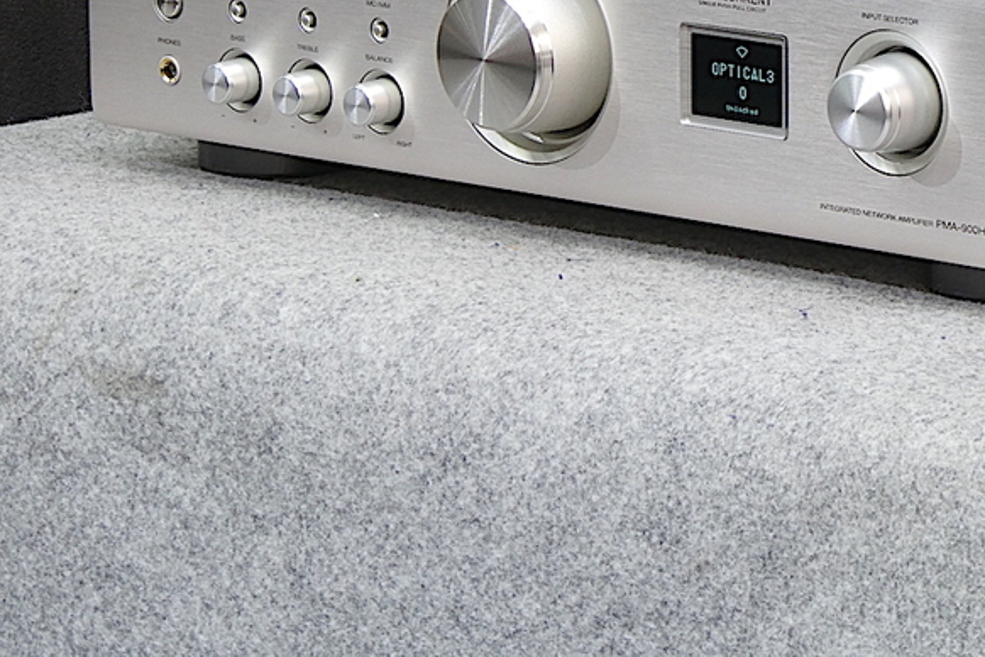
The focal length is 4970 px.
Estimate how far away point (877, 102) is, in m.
1.564
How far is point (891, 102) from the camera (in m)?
1.564
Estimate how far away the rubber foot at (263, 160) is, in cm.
183.8
